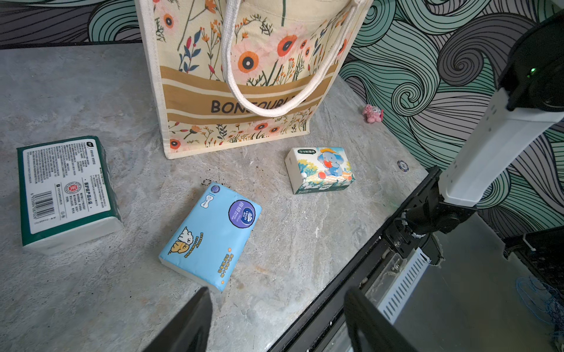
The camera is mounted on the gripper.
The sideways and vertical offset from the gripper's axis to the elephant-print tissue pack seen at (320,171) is 9.1 centimeters right and 9.1 centimeters down.
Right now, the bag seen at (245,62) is 27.5 centimeters from the gripper tips.
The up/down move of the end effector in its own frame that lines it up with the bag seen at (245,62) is 10.0 centimeters up.
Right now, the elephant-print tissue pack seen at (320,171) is 35.1 centimeters from the gripper tips.
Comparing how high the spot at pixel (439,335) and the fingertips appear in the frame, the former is lower.
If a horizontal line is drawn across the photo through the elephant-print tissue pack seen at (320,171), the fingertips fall below it.
